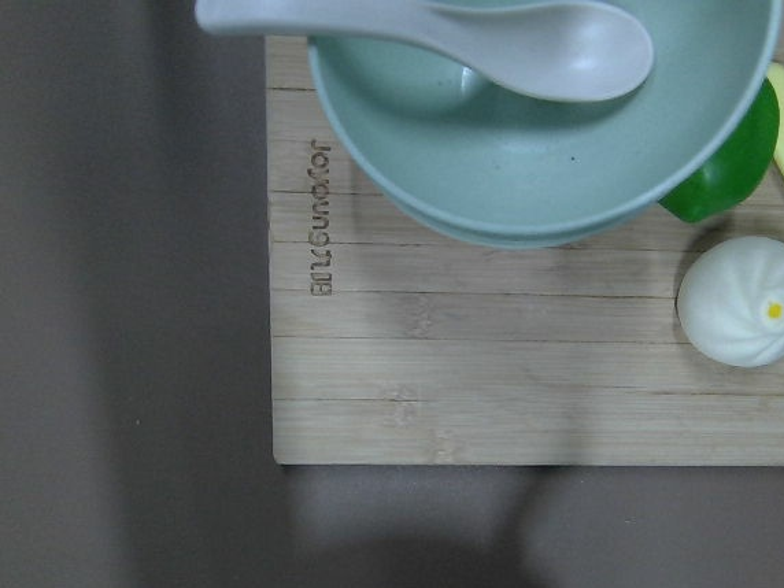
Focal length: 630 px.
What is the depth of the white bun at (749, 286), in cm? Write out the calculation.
True size ≈ 5.9 cm
Opposite edges: (730, 365), (762, 236)
Size in pixels = √((762 − 730)² + (365 − 236)²) = 133 px
Depth = focal length × true size / size in pixels = 630 × 5.9 / 133 = 27.9 cm
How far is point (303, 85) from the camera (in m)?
0.28
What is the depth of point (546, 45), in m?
0.22
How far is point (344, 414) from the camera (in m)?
0.31
